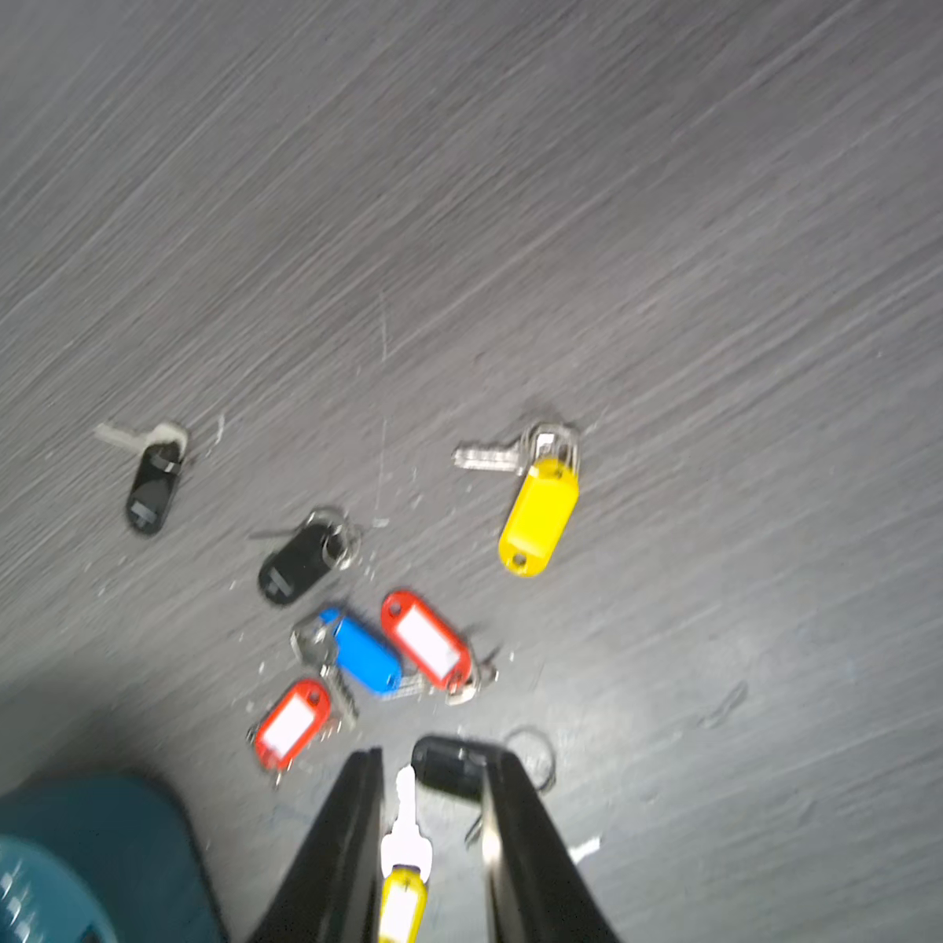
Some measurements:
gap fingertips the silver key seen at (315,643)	6.8 inches
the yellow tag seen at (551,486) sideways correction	right: 1.6 inches
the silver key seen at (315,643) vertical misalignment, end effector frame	down: 3.7 inches
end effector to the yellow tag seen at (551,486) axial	5.2 inches
